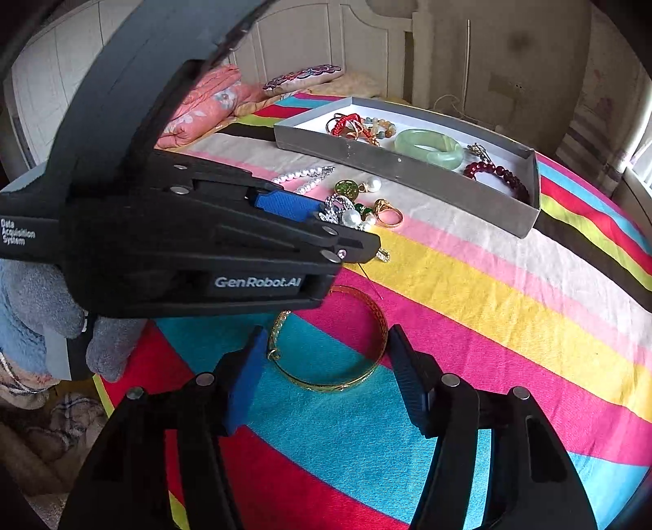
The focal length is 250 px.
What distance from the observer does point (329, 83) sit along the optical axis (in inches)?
33.22

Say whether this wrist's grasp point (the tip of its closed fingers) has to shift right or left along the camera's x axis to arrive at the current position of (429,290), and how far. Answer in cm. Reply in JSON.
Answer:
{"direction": "right", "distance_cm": 6.0}

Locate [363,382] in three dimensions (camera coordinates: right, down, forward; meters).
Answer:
(0.017, 0.055, 0.113)

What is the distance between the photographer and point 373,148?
0.660 feet

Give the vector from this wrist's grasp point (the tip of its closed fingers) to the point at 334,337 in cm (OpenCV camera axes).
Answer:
(0.2, -0.1, 0.0)

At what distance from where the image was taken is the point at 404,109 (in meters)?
0.30

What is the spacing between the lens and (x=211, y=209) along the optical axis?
7.0cm

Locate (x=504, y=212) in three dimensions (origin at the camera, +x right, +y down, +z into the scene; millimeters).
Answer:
(138, -45, 158)

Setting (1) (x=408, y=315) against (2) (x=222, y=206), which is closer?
(2) (x=222, y=206)

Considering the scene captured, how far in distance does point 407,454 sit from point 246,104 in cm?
128.0

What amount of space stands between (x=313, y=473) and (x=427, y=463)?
0.05 meters

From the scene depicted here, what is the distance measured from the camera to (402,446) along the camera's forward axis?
0.09 m

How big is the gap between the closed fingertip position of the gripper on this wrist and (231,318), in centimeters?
6.1

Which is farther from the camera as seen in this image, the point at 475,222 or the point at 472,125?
the point at 472,125

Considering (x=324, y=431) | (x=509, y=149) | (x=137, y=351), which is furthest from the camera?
(x=509, y=149)

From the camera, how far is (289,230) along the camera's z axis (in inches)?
3.36

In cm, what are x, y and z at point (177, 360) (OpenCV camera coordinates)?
(-9.0, 5.4, 12.4)

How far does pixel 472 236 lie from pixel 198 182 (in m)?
0.18

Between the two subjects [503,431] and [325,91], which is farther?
[325,91]

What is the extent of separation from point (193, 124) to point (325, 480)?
3.862 ft

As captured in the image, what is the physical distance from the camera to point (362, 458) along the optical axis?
89mm

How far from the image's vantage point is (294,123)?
28.0 centimetres

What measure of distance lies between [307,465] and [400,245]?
0.14 m

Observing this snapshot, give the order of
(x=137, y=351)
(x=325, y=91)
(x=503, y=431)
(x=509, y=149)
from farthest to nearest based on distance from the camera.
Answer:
(x=325, y=91), (x=509, y=149), (x=137, y=351), (x=503, y=431)

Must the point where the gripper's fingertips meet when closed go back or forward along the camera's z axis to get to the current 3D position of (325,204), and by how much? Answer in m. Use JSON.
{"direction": "forward", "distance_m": 0.029}

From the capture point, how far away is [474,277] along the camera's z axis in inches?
5.68

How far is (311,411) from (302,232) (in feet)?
0.27
